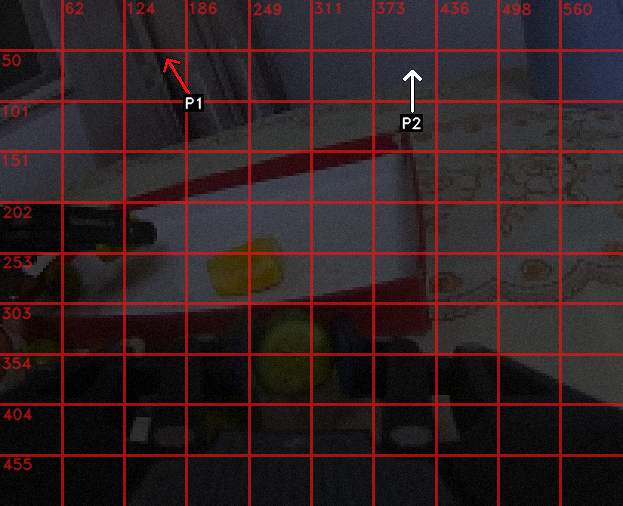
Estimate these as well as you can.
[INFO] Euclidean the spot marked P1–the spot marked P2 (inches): 27.6
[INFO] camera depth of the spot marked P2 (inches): 42.6
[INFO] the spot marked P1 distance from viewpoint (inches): 35.9
